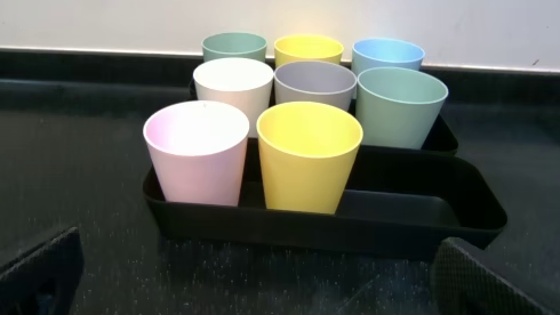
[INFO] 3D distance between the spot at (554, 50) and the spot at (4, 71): 839 millimetres
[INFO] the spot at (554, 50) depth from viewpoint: 563 millimetres
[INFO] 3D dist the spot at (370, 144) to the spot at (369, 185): 45 millimetres
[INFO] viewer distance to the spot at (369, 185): 378 millimetres
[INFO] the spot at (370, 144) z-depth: 395 millimetres
